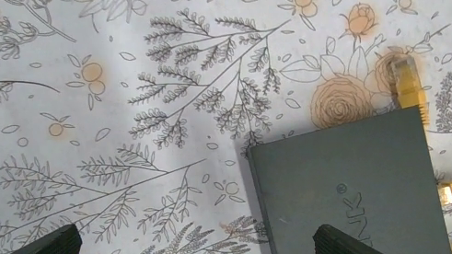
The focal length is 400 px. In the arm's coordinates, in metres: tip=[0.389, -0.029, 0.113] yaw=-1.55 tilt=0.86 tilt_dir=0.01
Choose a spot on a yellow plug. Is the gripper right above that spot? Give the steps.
Yellow plug: pixel (410, 91)
Where the gripper would land: (199, 206)
Offset right in the image ~ 0.125 m
Offset up in the image ~ 0.070 m
Image right, in the arm's axes = (cos(yaw), sin(yaw)) = (cos(-1.55), sin(-1.55)) = (0.021, -1.000)
Image up, in the arm's axes = (-sin(yaw), cos(yaw)) = (1.000, 0.021)
Move = offset right * image right + offset up * image up = 0.125 * (0.021, -1.000) + 0.070 * (1.000, 0.021) = (0.073, -0.124) m
New position = tip + move = (0.389, -0.029) + (0.073, -0.124) = (0.462, -0.153) m
Length of the move = sqrt(0.073**2 + (-0.124)**2) = 0.144 m
Lined up (within 0.02 m)? 0.144 >= 0.02, so no
